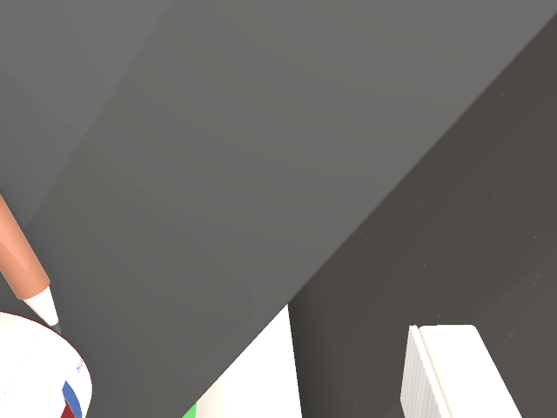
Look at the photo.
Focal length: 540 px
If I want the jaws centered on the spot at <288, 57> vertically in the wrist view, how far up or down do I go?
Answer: Just 1.5 in up.
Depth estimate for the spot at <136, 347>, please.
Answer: Depth: 10.0 in.
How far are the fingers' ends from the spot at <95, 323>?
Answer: About 6.2 in from the spot at <95, 323>.
